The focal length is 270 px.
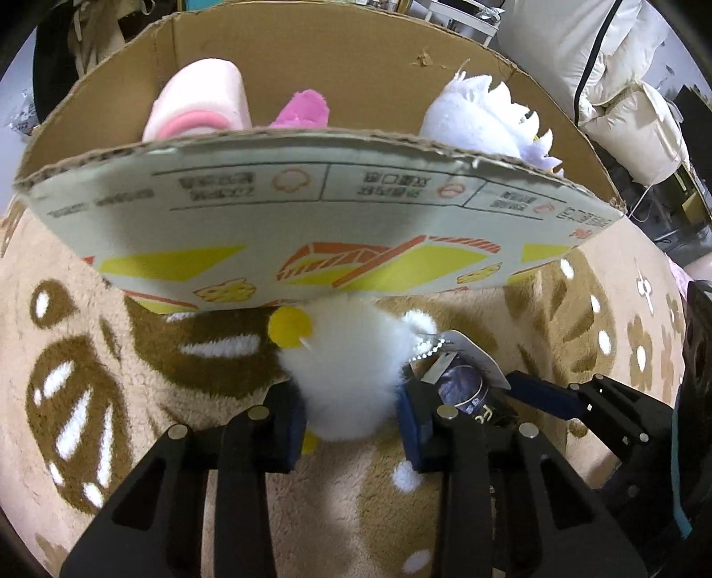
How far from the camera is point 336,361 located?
0.088 metres

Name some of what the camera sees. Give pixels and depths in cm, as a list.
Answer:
- white plush [352,383]: 8.8 cm
- cardboard box [312,62]: 12.8 cm

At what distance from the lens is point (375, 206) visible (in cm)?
6.7

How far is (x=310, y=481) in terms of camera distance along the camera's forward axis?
0.115m

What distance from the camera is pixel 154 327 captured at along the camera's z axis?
4.75 inches

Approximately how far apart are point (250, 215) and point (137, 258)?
0.044 meters

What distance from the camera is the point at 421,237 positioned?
8.8 cm

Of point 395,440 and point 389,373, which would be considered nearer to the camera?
point 389,373

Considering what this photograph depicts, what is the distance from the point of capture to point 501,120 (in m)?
0.073

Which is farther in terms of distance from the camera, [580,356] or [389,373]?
[580,356]

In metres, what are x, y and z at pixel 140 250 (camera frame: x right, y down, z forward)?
(-0.062, -0.012, 0.062)

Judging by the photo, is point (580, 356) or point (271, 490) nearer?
point (271, 490)

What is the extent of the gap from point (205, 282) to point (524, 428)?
0.120 meters

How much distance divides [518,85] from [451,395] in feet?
0.726

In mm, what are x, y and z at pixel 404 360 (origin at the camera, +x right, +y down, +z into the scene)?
(19, 26, 98)

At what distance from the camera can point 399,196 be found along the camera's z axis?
64 mm

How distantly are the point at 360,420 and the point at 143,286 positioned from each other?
0.319 ft

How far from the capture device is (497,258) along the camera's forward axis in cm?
11.9
